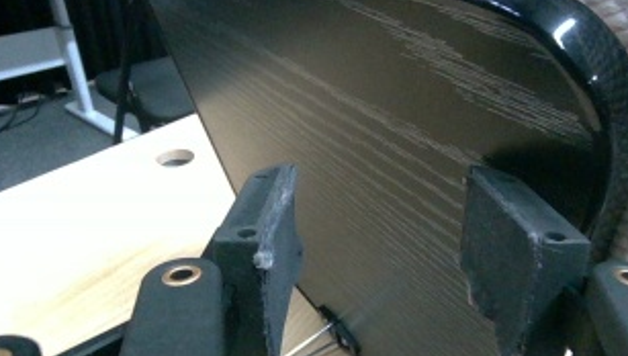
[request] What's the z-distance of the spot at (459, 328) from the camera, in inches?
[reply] Close to 6.9 in.
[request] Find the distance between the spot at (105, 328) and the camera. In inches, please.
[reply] 14.3 in.
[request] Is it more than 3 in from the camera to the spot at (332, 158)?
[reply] Yes.
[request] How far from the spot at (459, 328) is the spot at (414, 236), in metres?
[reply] Roughly 0.043 m.
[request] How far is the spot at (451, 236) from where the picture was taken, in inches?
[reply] 5.7 in or so.
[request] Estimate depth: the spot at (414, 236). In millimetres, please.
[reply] Approximately 172 mm.
